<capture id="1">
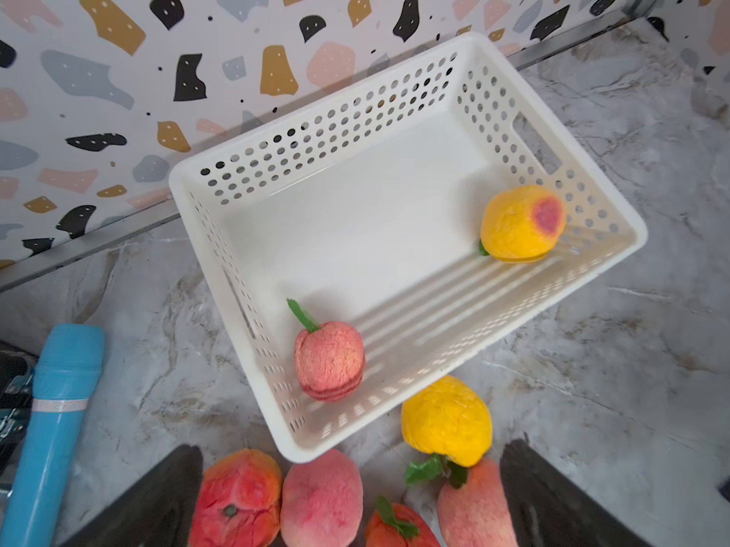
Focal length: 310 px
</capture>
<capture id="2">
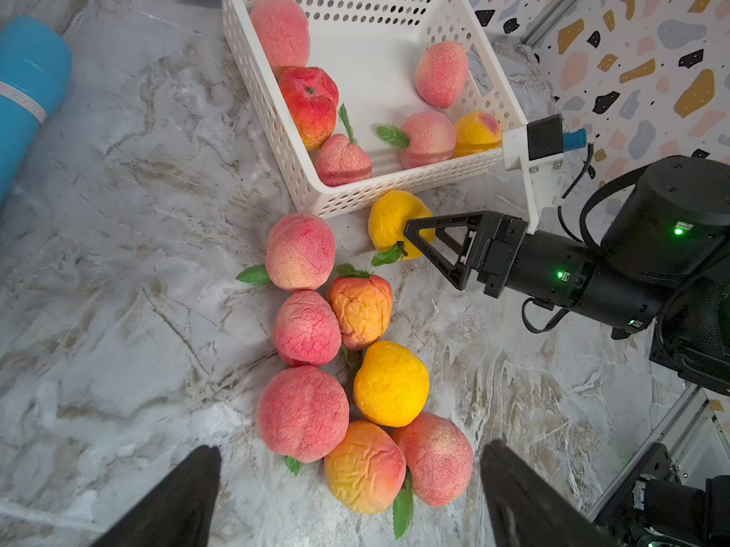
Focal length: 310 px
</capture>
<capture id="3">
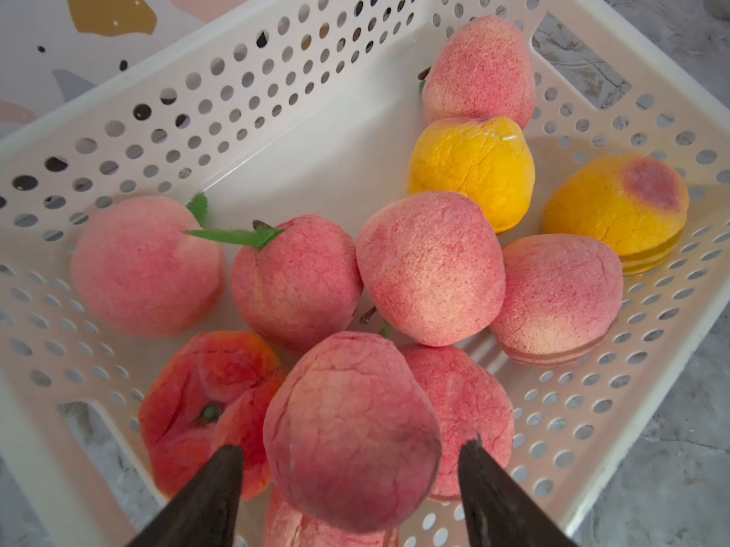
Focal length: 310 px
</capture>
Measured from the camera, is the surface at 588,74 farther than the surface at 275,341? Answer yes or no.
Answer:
yes
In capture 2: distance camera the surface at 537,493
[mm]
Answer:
71 mm
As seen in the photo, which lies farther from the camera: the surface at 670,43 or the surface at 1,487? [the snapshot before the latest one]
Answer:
the surface at 670,43
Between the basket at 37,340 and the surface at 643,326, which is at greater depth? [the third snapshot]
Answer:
the surface at 643,326
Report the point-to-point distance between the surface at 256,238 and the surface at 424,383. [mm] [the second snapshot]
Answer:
206 mm
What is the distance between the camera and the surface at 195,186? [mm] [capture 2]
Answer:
293 mm
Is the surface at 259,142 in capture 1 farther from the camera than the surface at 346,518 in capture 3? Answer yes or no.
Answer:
yes
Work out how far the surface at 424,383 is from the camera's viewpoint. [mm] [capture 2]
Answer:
267 mm
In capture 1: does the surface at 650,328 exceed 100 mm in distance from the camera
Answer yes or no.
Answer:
yes
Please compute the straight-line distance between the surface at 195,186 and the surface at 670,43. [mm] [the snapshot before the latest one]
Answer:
780 mm
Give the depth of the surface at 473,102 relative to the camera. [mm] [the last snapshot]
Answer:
187 mm
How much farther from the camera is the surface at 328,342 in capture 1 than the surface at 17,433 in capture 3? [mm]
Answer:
156 mm
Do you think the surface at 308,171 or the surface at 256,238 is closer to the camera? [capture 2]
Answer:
the surface at 308,171
